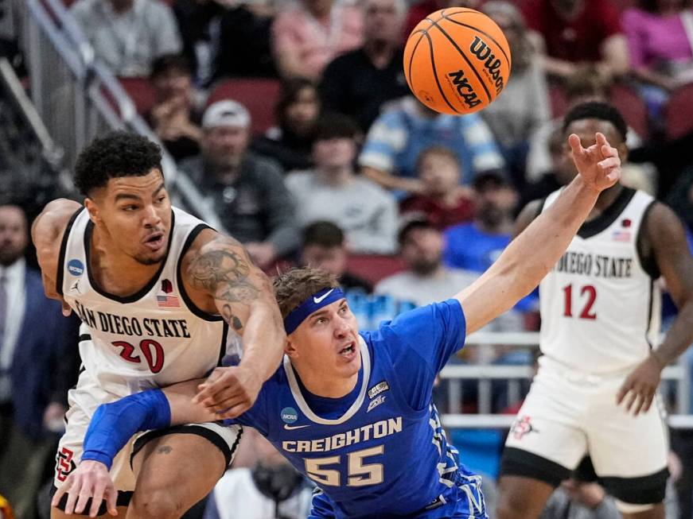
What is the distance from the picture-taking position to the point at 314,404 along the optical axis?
8.93 metres

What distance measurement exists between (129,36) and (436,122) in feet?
9.66

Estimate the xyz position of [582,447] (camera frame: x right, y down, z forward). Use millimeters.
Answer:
(1214, 972, 11760)

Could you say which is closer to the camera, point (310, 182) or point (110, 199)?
point (110, 199)

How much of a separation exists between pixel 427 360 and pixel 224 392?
1.70 meters

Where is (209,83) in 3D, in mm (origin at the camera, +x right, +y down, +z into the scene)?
(-1237, -1590, 20632)

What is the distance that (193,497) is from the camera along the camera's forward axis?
9.22 metres

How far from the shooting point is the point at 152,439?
935 centimetres

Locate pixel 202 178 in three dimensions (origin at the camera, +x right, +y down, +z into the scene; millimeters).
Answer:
(-1096, -617, 17357)

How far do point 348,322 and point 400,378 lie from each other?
0.32 meters

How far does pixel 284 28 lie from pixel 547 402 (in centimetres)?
899

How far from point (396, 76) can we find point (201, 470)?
10797mm

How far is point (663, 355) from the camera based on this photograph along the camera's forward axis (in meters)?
11.3

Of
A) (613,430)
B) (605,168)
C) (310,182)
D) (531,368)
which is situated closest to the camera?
(605,168)

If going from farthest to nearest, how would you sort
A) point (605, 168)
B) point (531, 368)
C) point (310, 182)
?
point (310, 182), point (531, 368), point (605, 168)

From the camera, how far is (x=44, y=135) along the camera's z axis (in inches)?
672

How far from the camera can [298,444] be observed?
9051mm

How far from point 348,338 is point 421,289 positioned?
7988mm

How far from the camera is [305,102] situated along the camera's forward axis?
18.7 m

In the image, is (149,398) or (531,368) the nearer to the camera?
(149,398)

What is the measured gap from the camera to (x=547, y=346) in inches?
475

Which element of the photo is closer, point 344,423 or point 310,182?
point 344,423

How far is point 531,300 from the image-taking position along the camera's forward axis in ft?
56.5
